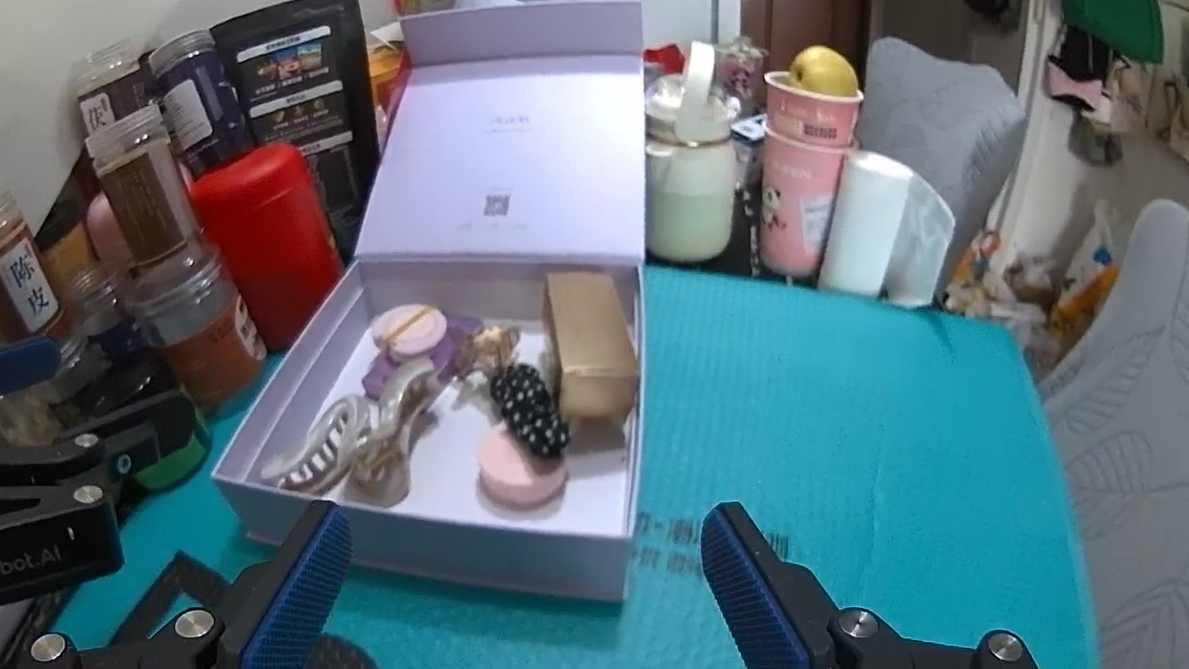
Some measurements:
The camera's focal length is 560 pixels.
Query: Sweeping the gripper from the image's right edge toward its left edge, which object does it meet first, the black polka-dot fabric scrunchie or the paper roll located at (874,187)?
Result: the paper roll
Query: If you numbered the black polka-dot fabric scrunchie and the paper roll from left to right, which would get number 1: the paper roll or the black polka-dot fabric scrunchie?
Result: the black polka-dot fabric scrunchie
